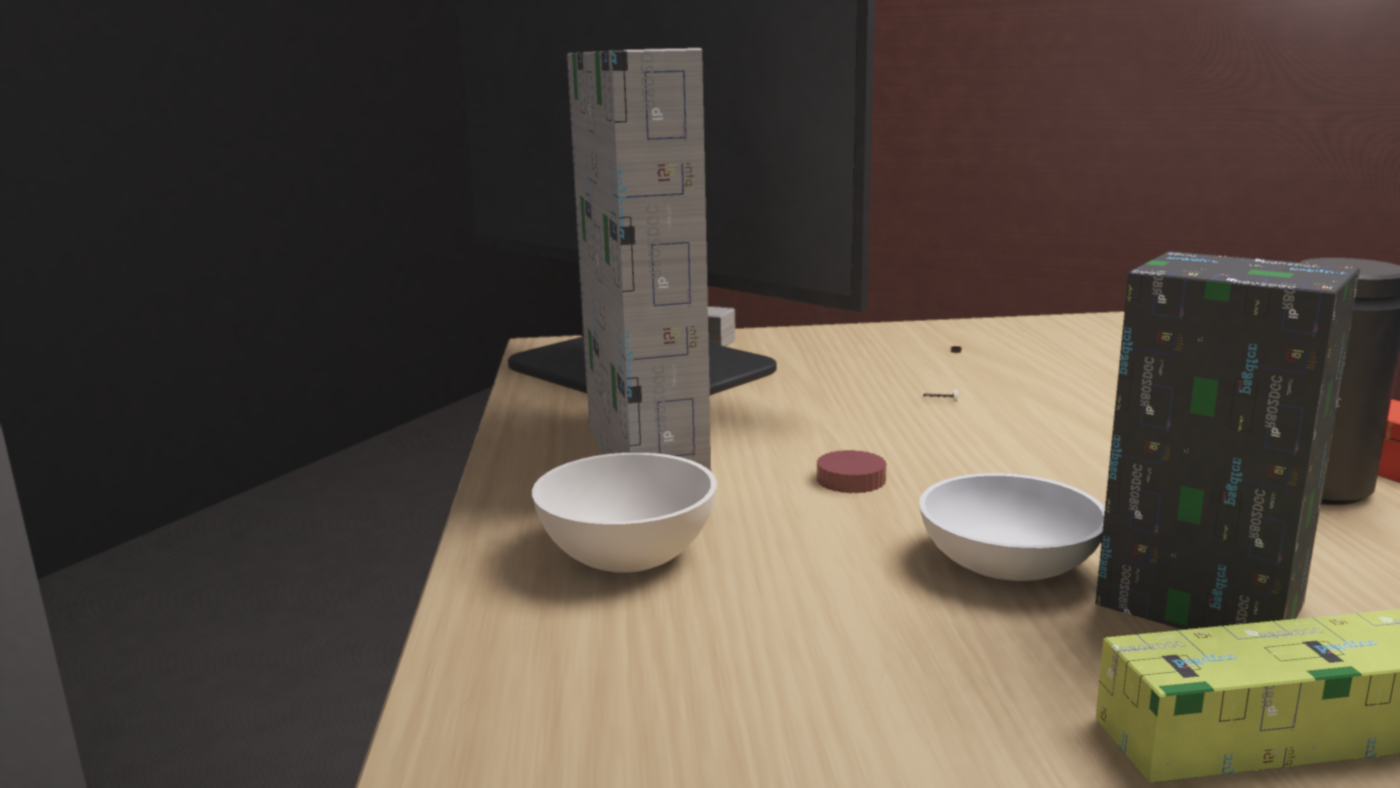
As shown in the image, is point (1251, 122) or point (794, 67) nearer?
point (794, 67)

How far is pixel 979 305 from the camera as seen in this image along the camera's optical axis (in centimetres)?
415.1

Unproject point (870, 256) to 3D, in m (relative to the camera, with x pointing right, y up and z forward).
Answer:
(0.691, 0.558, 4.309)

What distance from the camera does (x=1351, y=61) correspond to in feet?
11.037

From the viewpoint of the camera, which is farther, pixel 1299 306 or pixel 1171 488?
pixel 1171 488

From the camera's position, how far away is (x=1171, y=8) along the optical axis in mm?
3560

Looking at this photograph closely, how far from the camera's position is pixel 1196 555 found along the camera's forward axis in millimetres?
517

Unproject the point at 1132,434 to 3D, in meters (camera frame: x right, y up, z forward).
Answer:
(0.212, -0.020, 0.521)

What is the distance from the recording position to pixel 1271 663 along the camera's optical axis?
42.8cm

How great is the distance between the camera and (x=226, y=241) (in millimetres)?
3053

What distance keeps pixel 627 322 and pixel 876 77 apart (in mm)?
3722

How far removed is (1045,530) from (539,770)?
33.6 centimetres

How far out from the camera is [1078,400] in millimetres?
879

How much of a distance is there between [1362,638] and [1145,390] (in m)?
0.139

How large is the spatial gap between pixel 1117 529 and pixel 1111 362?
0.485m

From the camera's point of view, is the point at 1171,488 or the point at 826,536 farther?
the point at 826,536

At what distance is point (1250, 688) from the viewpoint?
1.357 ft

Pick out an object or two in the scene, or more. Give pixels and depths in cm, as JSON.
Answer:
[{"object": "monitor", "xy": [755, 144], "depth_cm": 83.1}, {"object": "cap", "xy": [851, 471], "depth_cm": 70.7}]
